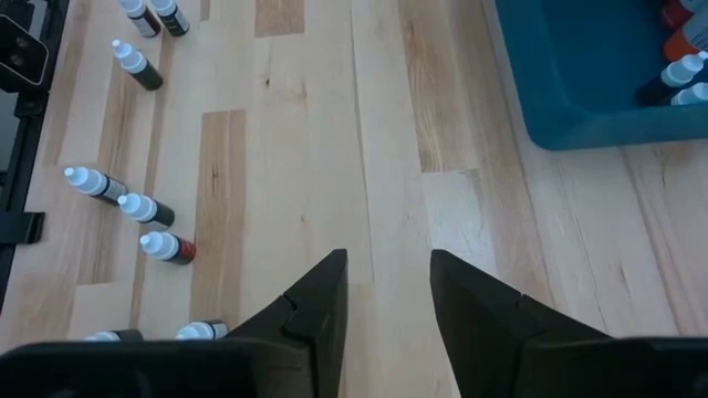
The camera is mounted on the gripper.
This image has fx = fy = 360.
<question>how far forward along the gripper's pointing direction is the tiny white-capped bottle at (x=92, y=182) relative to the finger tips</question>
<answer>14.4 centimeters.</answer>
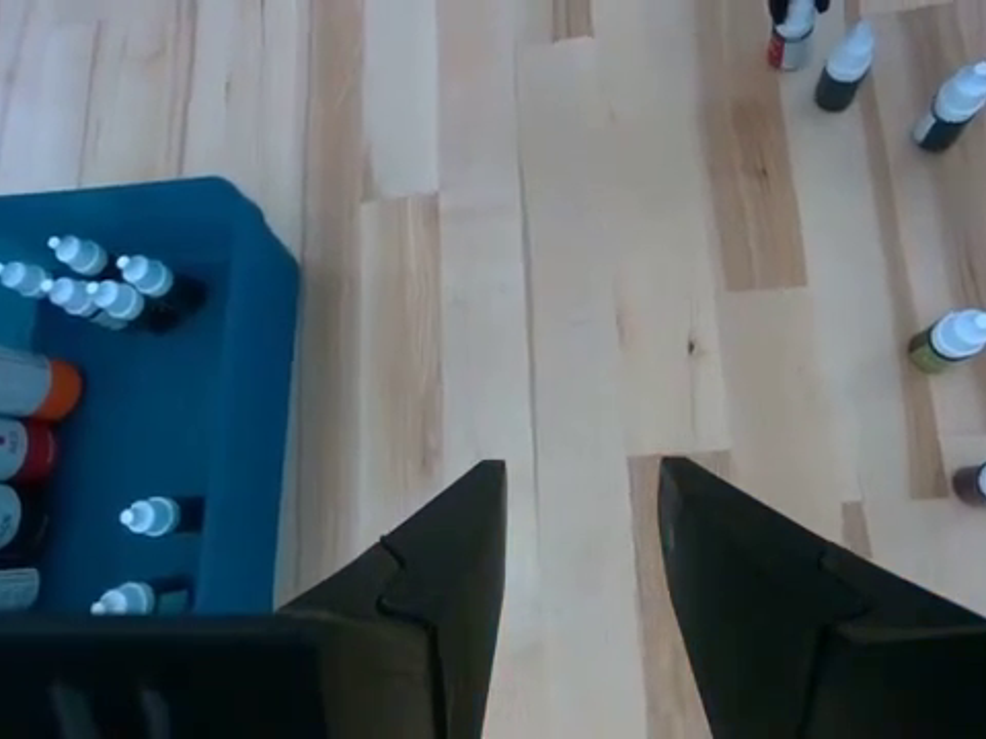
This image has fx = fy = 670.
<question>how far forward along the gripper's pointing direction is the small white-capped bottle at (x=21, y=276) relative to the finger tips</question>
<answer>23.9 centimeters.</answer>
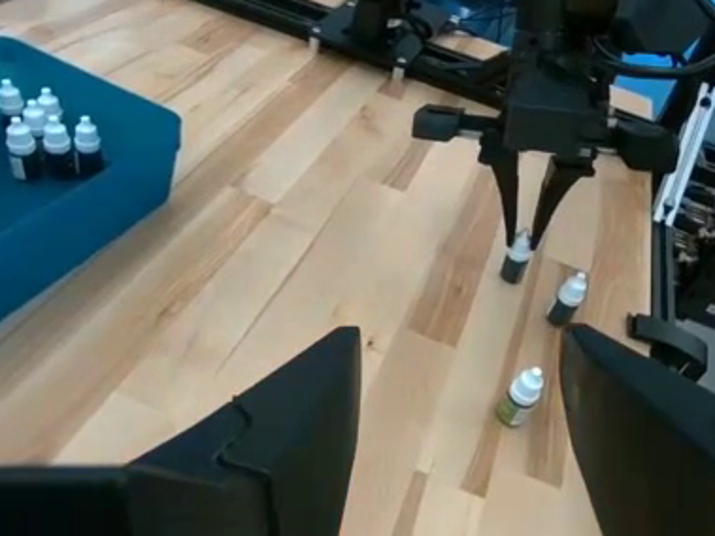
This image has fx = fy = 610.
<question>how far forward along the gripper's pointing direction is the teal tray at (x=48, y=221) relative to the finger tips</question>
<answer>25.1 centimeters.</answer>
